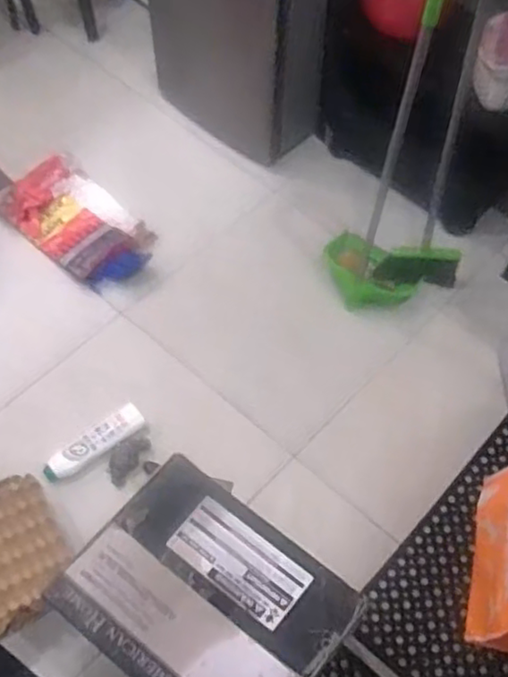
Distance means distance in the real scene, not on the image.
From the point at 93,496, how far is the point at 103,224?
80.7 centimetres

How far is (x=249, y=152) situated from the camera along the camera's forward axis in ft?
6.927

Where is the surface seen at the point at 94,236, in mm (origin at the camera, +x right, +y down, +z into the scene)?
(-440, -265, 1939)

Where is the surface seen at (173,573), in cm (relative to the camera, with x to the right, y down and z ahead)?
(-14.8, 42.8, 114.7)

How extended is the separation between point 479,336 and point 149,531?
988mm

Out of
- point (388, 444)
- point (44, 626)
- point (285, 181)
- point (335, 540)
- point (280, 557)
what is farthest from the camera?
point (285, 181)

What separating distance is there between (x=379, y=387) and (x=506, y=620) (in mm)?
661

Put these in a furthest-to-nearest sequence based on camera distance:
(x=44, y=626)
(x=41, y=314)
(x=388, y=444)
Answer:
(x=41, y=314), (x=388, y=444), (x=44, y=626)

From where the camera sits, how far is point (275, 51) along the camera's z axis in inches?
72.65

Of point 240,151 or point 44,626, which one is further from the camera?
point 240,151

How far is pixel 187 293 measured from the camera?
1.862 meters

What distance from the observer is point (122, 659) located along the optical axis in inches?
42.24

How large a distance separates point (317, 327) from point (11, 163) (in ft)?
3.980

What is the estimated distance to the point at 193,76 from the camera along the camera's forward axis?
2109 millimetres

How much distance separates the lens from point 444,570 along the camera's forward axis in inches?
54.56

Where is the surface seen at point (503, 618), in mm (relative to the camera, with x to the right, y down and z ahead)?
(475, 530, 1163)

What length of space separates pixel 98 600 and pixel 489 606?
29.78 inches

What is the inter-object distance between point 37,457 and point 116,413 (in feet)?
0.728

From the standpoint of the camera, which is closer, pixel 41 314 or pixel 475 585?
pixel 475 585

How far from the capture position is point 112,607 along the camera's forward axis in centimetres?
110.7

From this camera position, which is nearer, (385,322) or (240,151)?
(385,322)

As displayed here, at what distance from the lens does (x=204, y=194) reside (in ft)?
7.463

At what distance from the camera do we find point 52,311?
1.807m
